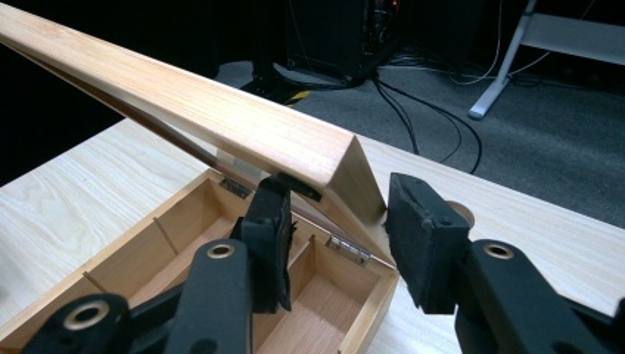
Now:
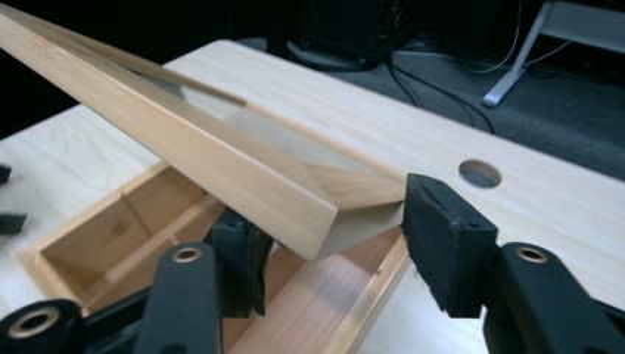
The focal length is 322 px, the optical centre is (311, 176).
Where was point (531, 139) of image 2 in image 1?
[518, 149]
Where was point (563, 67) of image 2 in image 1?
[546, 75]
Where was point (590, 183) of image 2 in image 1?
[563, 221]
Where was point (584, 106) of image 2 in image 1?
[568, 114]
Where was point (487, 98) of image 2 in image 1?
[473, 110]
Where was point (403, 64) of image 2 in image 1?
[389, 79]
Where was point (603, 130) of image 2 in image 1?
[588, 137]
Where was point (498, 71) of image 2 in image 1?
[484, 82]
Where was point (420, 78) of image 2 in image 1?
[407, 93]
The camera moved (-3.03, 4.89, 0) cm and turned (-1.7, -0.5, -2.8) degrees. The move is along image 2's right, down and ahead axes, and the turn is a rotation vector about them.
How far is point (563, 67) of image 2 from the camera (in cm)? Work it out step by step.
Same point in image 1: (546, 75)
Lens distortion: small
Without the rotation = (546, 75) rotated by (1.7, 0.5, 2.8) degrees = (558, 76)
Parallax in y = 76 - 67 = 9 px, too small to triangulate
Depth by eye: about 183.9 cm
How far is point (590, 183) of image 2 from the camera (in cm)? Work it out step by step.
Same point in image 1: (563, 221)
Lens distortion: small
Without the rotation = (563, 221) rotated by (1.7, 0.5, 2.8) degrees = (564, 224)
Parallax in y = 224 - 183 = 41 px
Pixels from centre = 224 - 176 = 48 px
Depth = (focal length * move down - pixels from centre * move ahead) / parallax = (322 * 4.89 - 48 * 0) / 41 = (1574.58 - 0) / 41 = 1574.58 / 41 = 38.4 cm
